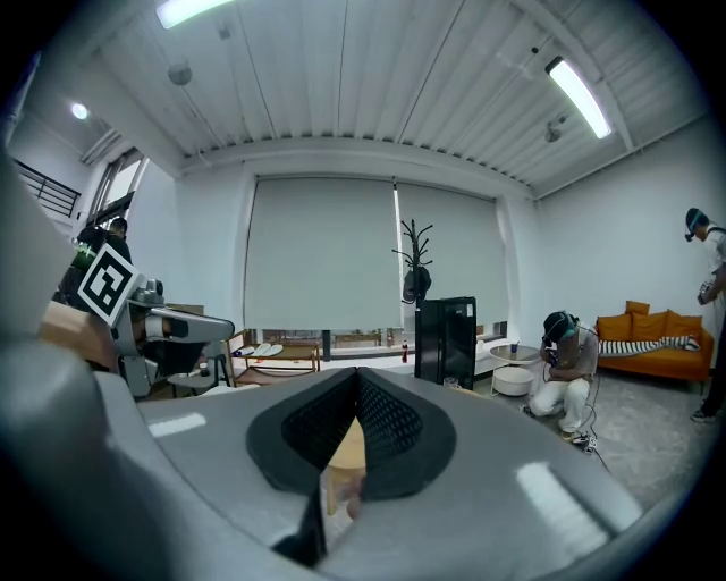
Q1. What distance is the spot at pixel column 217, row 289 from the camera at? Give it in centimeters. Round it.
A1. about 141 centimeters

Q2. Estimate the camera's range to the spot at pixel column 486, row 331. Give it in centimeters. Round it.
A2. about 208 centimeters

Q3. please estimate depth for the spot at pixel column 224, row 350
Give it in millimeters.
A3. about 1098 millimeters

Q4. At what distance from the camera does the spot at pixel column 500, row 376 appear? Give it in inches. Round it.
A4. about 52 inches

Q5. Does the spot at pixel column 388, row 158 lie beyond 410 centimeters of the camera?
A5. no

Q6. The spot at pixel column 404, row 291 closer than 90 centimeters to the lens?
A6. no

